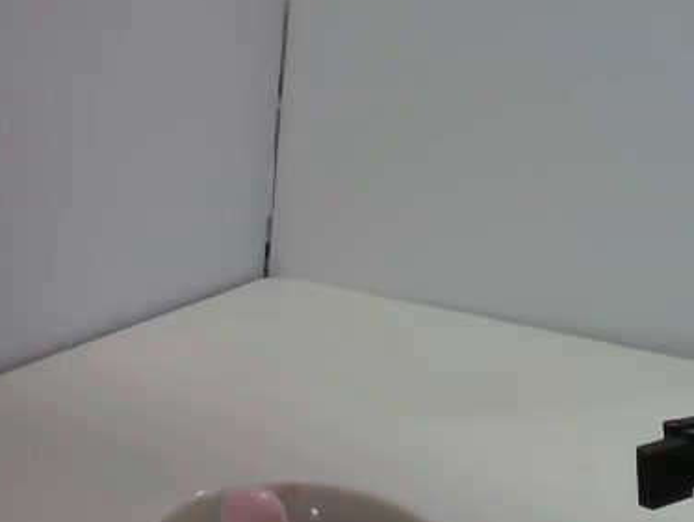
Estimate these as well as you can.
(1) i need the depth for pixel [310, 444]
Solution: 22.7 in
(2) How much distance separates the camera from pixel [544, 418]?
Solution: 25.2 in
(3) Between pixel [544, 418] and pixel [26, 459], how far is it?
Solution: 11.1 in
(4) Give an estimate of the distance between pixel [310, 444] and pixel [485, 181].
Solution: 12.0 in
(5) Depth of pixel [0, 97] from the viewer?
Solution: 23.9 in
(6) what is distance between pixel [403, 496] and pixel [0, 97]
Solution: 11.6 in
